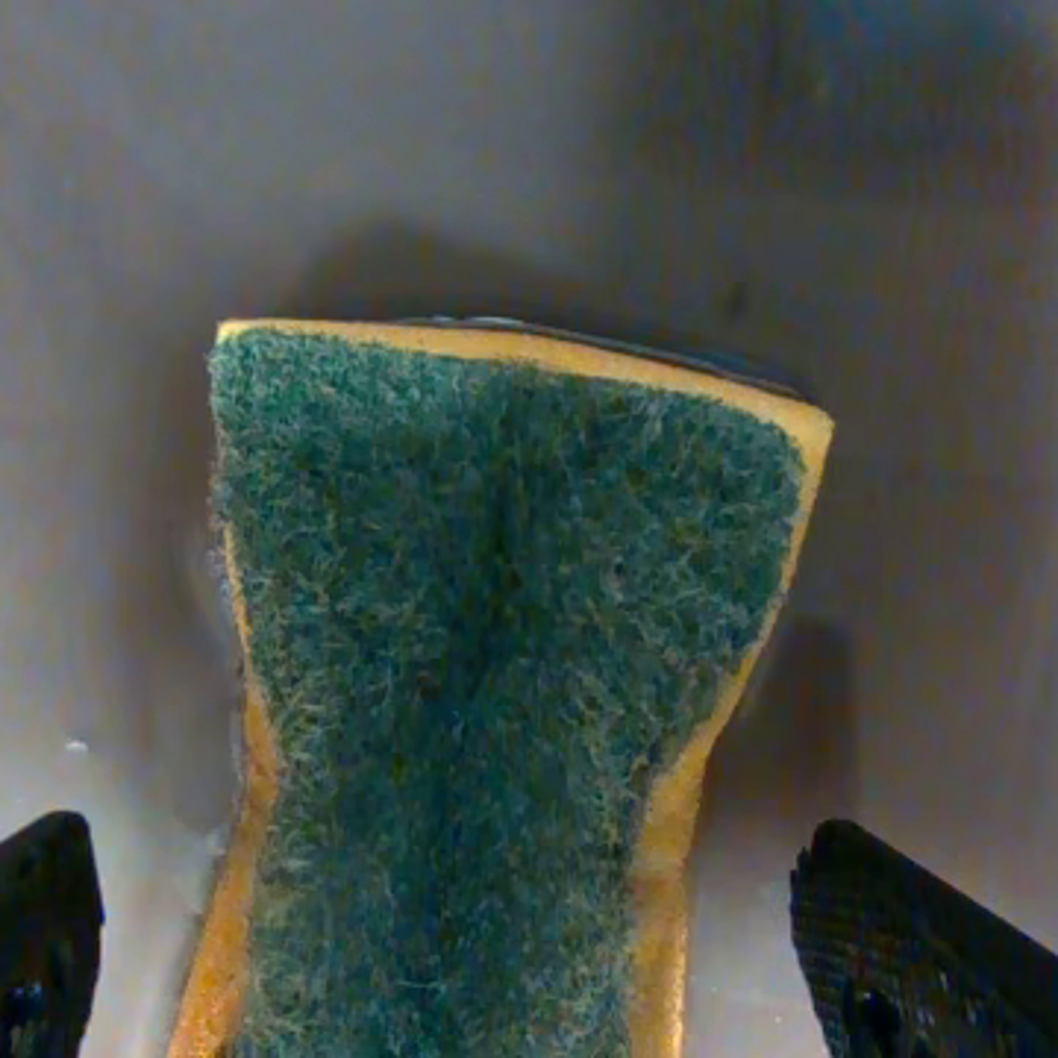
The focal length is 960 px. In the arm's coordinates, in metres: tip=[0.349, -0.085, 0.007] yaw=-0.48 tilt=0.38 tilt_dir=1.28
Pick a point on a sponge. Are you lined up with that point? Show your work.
Sponge: at (501, 648)
Spot straight below the gripper: (440, 869)
Offset right in the picture ≈ 0.005 m
Offset up in the picture ≈ 0.024 m
Picture right, in the arm's axes = (cos(yaw), sin(yaw)) = (cos(-0.48), sin(-0.48)) = (0.887, -0.462)
Picture up, in the arm's axes = (-sin(yaw), cos(yaw)) = (0.462, 0.887)
Move = offset right · picture right + offset up · picture up = 0.005 · (0.887, -0.462) + 0.024 · (0.462, 0.887) = (0.016, 0.019) m
Goal = tip + move = (0.349, -0.085) + (0.016, 0.019) = (0.365, -0.066) m
Length of the move = √(0.016² + 0.019²) = 0.025 m
Lined up (within 0.02 m)? 0.025 ≥ 0.02, so no
